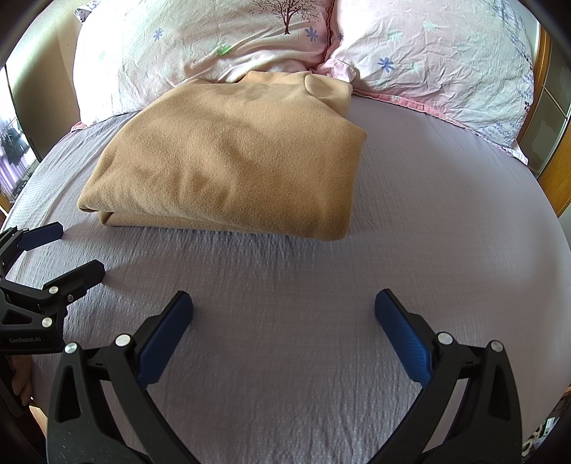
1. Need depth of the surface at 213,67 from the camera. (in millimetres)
roughly 243 millimetres
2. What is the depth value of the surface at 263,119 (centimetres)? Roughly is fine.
roughly 13 centimetres
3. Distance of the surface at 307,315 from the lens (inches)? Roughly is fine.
roughly 4 inches
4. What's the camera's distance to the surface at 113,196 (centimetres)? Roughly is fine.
roughly 11 centimetres
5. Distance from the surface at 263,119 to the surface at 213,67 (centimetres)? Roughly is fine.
roughly 22 centimetres
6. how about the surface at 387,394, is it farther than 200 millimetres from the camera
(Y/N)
N
